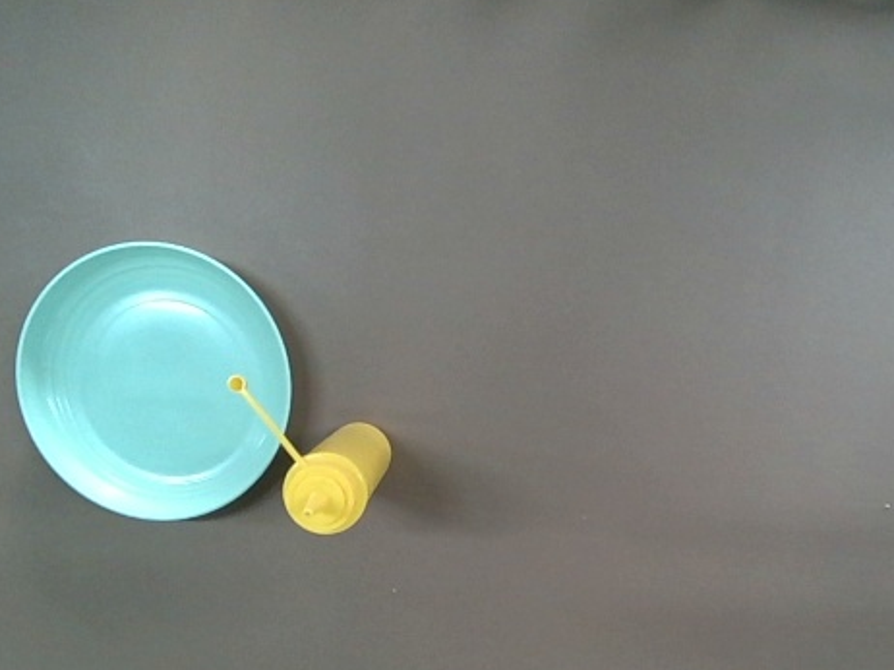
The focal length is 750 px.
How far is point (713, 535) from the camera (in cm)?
56.8
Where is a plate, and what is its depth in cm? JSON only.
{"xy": [136, 337], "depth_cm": 54.7}
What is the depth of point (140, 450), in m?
0.56
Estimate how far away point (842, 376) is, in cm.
55.0
